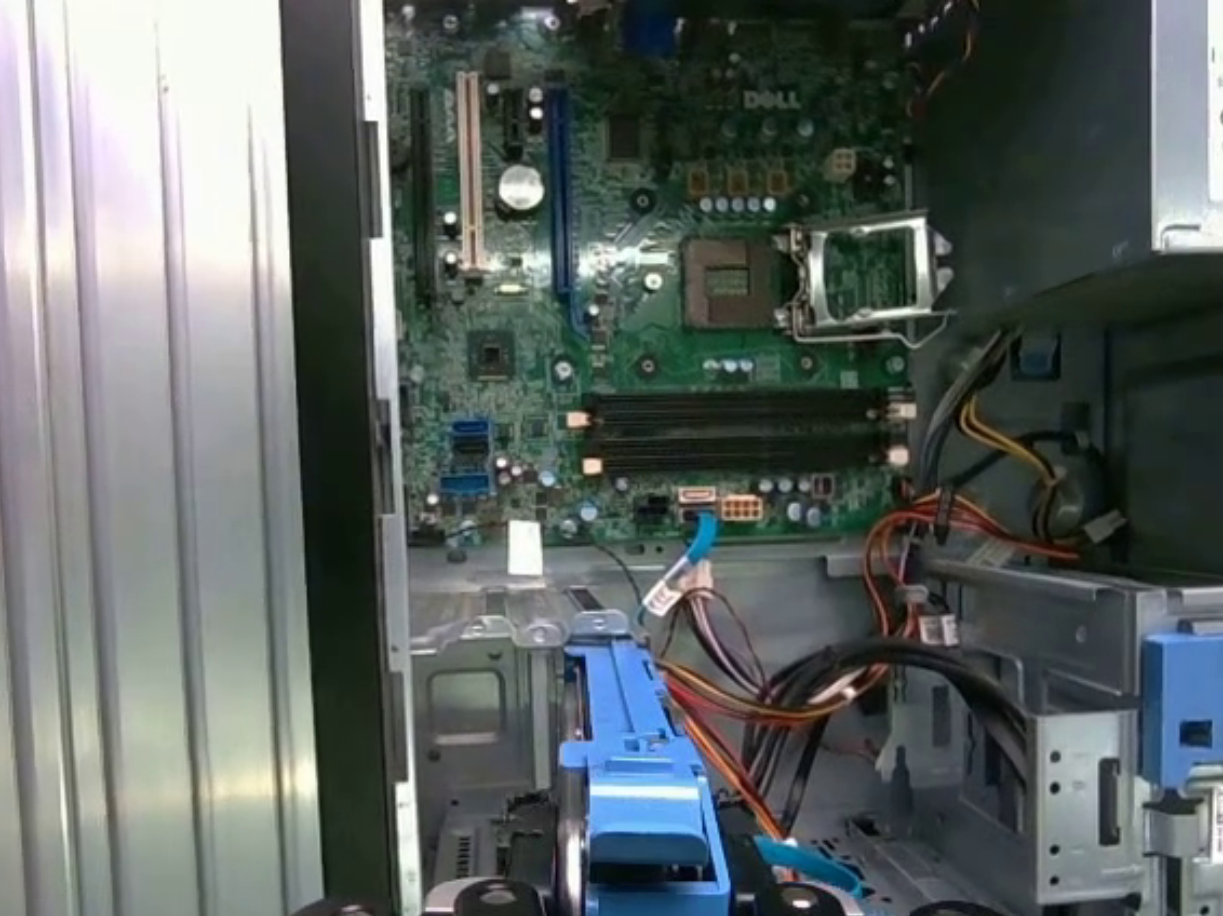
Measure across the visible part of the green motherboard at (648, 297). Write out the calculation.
Real size ≈ 21.9 cm
Edges: (648, 57), (648, 539)
Size in the image = 539 - 57 = 482 px
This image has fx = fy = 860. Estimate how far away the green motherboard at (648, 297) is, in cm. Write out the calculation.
Depth = focal length × real size / size in the image = 860 × 21.9 / 482 = 39.1 cm
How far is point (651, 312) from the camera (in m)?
0.39
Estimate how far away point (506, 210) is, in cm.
38.0
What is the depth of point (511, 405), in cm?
38.8
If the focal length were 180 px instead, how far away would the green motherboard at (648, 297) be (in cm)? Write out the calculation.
Depth = focal length × real size / size in the image = 180 × 21.9 / 482 = 8.2 cm
